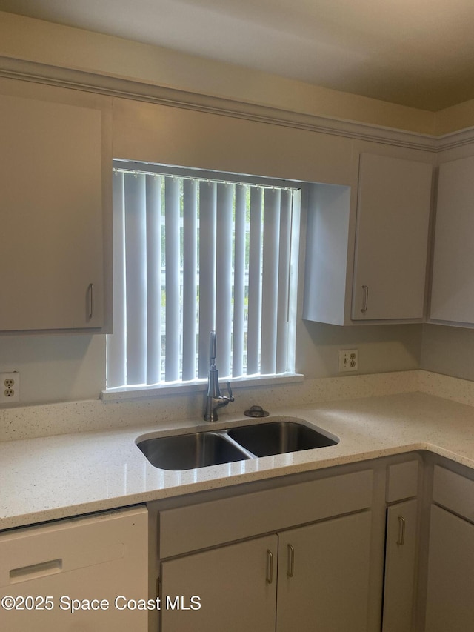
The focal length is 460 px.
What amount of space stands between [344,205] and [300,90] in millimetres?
628

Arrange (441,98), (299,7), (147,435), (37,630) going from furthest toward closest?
(441,98)
(147,435)
(299,7)
(37,630)

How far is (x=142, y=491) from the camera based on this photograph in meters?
1.32

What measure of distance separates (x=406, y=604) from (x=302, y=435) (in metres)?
0.77

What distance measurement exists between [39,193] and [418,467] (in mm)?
1695

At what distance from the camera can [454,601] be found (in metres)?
1.72

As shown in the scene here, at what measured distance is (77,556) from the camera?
4.05ft

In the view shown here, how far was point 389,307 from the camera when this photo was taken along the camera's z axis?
2082mm

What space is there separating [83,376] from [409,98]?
2050 millimetres

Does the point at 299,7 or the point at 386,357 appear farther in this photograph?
the point at 386,357

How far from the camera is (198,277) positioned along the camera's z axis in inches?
79.1

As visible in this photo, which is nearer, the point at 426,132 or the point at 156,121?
the point at 156,121

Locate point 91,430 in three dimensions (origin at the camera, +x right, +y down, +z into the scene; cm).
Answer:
(-58, 45, 183)

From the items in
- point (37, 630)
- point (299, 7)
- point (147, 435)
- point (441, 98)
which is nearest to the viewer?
point (37, 630)

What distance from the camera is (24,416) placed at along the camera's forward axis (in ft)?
5.65

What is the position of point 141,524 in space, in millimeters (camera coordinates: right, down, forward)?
(-270, 593, 1304)

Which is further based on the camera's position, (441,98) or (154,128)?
(441,98)

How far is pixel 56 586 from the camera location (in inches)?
47.8

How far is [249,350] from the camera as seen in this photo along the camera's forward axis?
7.06 ft

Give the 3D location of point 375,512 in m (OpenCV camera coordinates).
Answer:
(0.53, 0.75, 1.75)

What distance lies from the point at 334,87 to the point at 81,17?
1.16m

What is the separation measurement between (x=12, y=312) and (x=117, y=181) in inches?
27.2

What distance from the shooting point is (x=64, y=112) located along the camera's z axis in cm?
143
